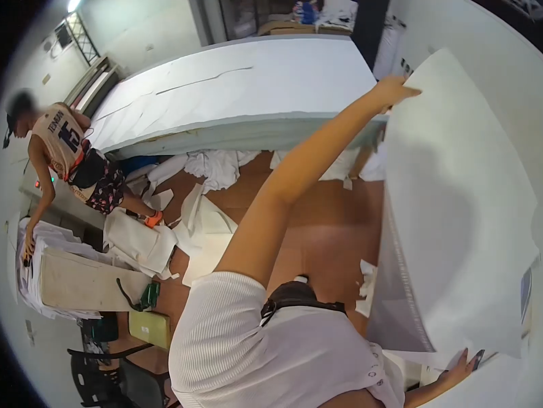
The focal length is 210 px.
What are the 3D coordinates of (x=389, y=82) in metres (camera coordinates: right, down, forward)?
(0.192, -0.210, 0.266)

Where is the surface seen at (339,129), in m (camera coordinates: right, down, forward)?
(0.100, -0.114, 0.287)

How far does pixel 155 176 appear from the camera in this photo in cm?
179.4

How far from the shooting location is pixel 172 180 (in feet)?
5.906

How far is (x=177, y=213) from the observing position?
5.426 ft

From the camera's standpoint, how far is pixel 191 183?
5.635 ft

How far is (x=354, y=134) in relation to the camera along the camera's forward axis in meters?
0.290

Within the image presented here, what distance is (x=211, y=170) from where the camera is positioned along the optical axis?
1692 millimetres

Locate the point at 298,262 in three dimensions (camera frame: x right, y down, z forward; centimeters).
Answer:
(18.3, 41.0, 140.5)

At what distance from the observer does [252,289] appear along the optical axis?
192 millimetres

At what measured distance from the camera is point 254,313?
0.183 meters

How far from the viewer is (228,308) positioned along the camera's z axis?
6.50 inches
